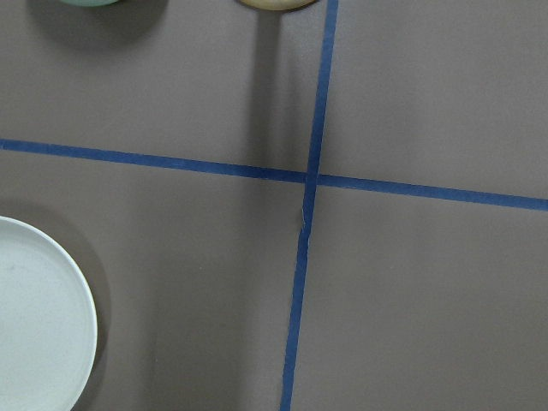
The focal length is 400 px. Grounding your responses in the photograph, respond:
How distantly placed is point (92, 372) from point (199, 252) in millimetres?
147

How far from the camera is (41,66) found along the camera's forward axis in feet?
1.208

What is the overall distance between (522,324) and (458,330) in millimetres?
56

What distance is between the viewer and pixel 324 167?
35.6 centimetres

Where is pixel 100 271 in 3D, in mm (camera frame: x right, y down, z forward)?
(-159, 62, 362)

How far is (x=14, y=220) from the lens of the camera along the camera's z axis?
34.8 cm

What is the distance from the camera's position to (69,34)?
36.8 centimetres

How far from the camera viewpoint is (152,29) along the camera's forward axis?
0.365m

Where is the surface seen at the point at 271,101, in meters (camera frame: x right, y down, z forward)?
(-0.003, -0.093, 0.359)

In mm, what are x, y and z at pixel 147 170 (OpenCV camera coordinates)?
(-116, -31, 362)

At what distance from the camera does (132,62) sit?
365 mm

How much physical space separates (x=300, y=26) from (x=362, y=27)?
0.057 m

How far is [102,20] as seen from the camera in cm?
36.7

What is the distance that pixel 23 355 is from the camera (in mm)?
361

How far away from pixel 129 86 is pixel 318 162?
187 millimetres

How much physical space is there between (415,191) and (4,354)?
402mm

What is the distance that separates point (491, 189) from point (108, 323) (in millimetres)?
364

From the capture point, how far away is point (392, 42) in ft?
1.170
